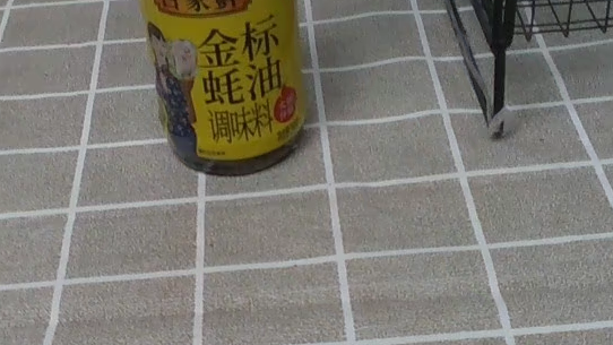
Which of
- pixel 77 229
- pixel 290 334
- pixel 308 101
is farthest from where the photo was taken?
pixel 308 101

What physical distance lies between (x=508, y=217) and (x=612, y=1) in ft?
0.54

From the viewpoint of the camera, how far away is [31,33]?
0.49 meters

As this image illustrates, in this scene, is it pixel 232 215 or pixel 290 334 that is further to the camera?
pixel 232 215

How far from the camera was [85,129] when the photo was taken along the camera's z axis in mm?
421

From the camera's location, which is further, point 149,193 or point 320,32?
point 320,32

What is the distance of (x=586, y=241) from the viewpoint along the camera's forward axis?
34.7cm

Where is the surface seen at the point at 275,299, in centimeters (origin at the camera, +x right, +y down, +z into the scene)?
(-1.0, 4.2, 33.3)

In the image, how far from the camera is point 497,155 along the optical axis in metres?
0.39

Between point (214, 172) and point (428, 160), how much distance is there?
8.1 cm

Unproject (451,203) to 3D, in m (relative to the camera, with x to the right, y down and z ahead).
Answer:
(0.052, 0.011, 0.368)

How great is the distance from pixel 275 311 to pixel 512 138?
0.13 metres

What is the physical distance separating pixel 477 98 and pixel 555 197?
7.0 centimetres

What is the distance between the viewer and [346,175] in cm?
38.6

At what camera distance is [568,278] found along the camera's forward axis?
0.33m

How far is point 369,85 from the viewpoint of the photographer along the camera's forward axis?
1.428 ft

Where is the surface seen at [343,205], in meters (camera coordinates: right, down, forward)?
(0.013, 0.012, 0.371)

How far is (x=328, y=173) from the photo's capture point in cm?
38.8

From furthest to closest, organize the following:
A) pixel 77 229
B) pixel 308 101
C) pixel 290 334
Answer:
1. pixel 308 101
2. pixel 77 229
3. pixel 290 334

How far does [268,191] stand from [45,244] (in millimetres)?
84

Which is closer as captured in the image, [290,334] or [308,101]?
[290,334]

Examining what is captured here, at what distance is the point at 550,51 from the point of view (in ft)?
1.47

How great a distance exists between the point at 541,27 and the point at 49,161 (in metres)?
0.22
